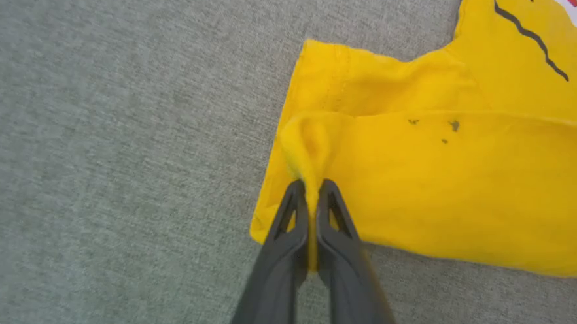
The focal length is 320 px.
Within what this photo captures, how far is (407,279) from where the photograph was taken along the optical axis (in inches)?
5.05

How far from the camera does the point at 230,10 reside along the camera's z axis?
138 millimetres

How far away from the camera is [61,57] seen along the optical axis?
122 millimetres

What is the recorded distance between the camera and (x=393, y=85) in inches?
5.34

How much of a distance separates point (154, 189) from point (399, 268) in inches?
3.92

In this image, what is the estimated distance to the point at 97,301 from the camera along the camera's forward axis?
110mm

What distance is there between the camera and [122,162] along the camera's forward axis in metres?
0.12

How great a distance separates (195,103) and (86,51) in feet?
0.14

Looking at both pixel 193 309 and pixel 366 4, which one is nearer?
pixel 193 309

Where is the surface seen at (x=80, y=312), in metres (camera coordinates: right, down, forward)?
(-0.067, 0.049, 0.108)

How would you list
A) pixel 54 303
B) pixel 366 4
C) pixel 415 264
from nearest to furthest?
pixel 54 303 → pixel 415 264 → pixel 366 4

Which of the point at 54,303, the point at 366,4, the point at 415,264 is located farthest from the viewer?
the point at 366,4

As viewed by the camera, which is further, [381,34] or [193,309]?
[381,34]

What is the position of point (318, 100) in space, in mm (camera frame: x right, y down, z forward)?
(12, -25, 128)

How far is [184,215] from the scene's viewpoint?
117mm

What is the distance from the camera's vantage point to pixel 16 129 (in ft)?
0.38

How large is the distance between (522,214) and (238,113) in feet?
0.42

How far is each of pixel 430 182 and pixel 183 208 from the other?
9.3 cm

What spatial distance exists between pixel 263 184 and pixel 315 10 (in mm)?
86

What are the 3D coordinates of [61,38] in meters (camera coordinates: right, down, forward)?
(-0.082, -0.045, 0.123)

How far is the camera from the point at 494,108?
14.9cm

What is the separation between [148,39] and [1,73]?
50 mm
